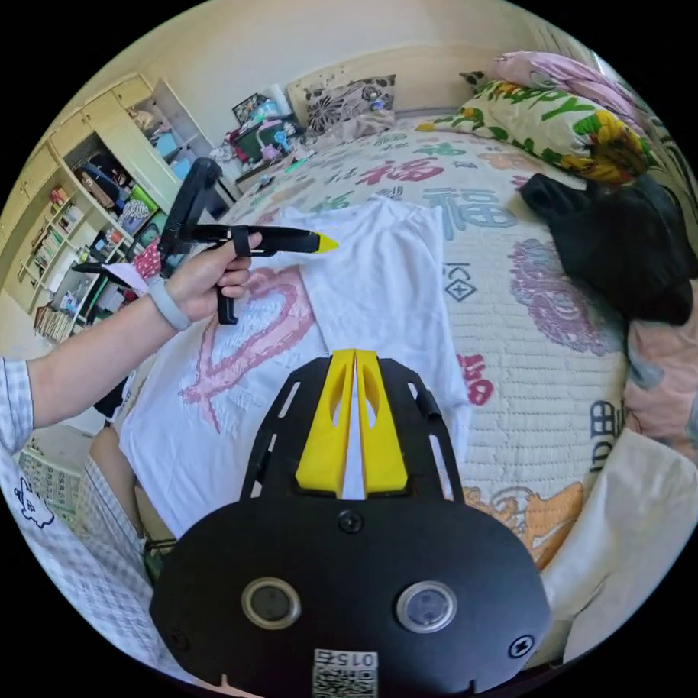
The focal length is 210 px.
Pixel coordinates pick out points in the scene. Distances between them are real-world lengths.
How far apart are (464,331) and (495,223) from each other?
7.64 inches

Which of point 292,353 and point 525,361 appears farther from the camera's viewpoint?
point 292,353

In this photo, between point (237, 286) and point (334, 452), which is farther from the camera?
point (237, 286)

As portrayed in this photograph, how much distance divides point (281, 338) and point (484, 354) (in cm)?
22.1

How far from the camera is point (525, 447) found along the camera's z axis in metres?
0.119

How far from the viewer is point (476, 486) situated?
121 millimetres

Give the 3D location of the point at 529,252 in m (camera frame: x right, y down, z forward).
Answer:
(0.220, -0.121, 0.192)

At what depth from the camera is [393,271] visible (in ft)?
0.803

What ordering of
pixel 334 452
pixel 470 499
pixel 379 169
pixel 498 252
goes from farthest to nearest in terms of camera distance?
pixel 379 169 > pixel 498 252 > pixel 470 499 > pixel 334 452

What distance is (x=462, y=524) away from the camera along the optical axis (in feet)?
0.129

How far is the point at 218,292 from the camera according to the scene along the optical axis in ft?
0.786

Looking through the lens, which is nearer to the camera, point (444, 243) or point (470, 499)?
point (470, 499)

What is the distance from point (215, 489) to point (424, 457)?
262 mm

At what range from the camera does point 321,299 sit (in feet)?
0.862

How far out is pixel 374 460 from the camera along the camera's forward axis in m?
0.063

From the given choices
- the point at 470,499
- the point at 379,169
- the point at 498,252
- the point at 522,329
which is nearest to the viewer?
the point at 470,499

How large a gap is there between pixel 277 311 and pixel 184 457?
25.7cm

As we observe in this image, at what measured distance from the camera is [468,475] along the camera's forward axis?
12.8cm

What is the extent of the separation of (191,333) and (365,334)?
372 millimetres

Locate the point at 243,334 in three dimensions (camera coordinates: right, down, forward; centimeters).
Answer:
(-15.3, -2.3, 29.1)

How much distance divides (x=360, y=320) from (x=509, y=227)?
0.249 meters

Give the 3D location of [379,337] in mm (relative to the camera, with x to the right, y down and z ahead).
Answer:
(30, -11, 211)

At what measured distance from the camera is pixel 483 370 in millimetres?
160
